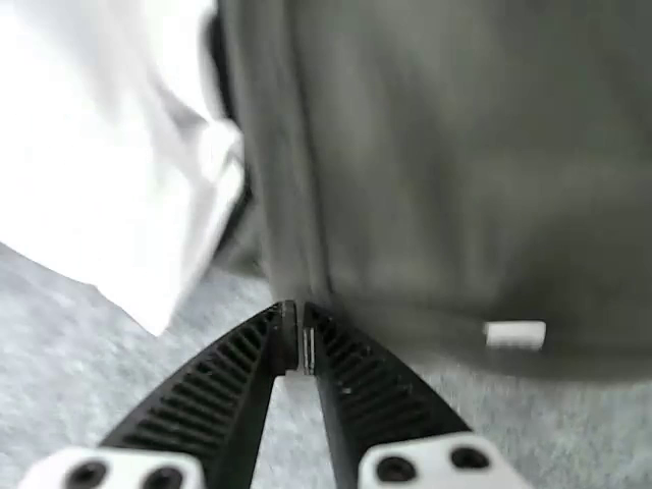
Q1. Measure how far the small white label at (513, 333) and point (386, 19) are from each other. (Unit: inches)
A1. 3.8

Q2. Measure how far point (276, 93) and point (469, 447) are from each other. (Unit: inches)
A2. 3.9

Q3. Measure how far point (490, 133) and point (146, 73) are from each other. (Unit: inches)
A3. 3.6

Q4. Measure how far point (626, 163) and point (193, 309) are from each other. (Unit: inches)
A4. 5.4

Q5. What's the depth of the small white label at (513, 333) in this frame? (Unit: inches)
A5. 5.5

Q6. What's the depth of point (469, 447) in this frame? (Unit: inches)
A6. 3.0

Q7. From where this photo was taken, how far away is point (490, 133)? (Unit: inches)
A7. 5.1

